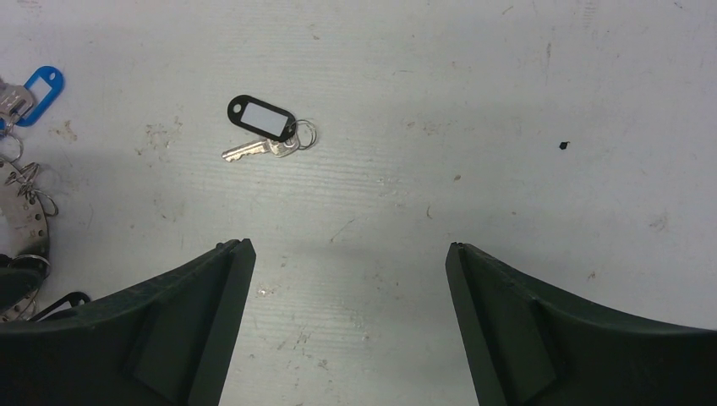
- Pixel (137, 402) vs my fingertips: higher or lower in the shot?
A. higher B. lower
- B.
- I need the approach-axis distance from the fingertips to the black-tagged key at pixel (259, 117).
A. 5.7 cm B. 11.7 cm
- B.
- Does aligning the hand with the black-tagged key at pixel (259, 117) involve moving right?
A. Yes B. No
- B.
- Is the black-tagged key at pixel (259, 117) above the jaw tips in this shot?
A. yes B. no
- A.
